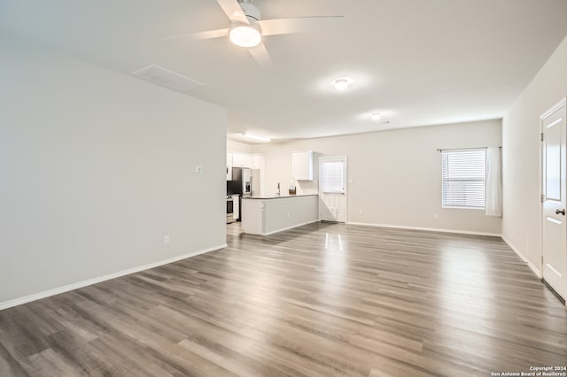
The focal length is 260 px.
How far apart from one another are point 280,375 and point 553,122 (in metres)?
3.94

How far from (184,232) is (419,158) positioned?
19.9 feet

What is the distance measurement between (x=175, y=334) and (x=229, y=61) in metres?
2.97

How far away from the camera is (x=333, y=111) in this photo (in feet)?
17.9

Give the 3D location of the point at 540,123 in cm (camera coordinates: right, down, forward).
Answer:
(336, -85, 344)

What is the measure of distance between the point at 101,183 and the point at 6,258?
1151 millimetres

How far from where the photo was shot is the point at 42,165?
2.89 m

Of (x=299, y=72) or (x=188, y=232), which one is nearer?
(x=299, y=72)

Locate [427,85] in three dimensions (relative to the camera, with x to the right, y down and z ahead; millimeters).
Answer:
(2199, -1577, 4023)

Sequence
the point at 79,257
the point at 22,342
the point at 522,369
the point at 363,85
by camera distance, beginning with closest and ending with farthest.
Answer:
the point at 522,369, the point at 22,342, the point at 79,257, the point at 363,85

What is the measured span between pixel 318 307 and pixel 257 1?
2.82 m

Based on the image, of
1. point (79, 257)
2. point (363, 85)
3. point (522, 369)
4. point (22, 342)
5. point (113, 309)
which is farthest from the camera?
point (363, 85)

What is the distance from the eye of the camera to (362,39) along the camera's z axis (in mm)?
2740

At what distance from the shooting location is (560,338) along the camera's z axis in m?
2.07

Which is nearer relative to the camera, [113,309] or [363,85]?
[113,309]

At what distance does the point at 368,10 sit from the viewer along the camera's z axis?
2.28m

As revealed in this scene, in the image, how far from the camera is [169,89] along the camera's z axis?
415cm

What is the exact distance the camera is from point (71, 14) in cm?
235

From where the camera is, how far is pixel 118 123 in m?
3.54

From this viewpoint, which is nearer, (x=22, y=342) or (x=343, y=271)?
(x=22, y=342)

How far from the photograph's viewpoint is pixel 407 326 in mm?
2246

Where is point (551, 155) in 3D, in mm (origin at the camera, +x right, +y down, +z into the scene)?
(3124, -387, 3070)

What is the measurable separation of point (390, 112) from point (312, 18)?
4.21 meters
